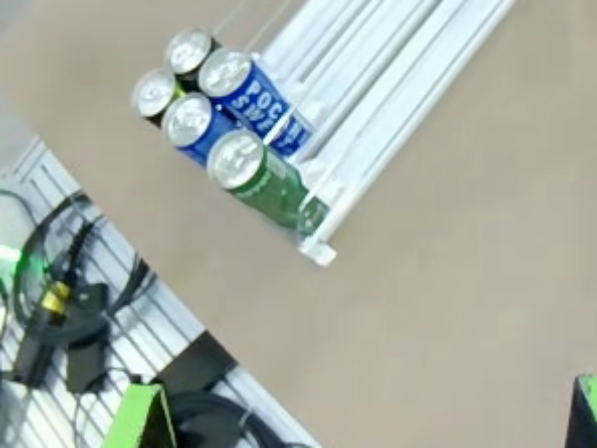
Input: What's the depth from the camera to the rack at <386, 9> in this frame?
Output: 0.750 m from the camera.
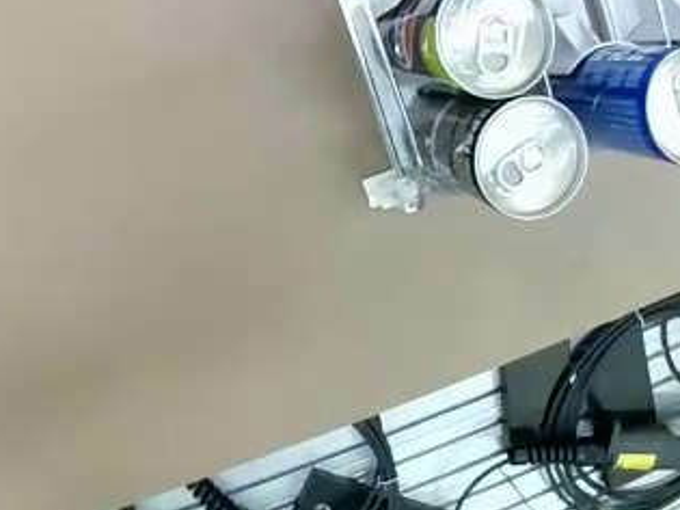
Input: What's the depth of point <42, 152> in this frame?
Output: 0.401 m from the camera.
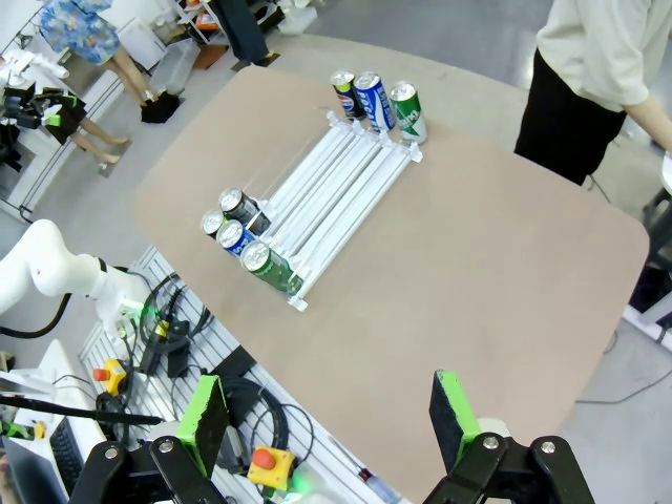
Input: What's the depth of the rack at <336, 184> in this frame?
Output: 0.761 m from the camera.
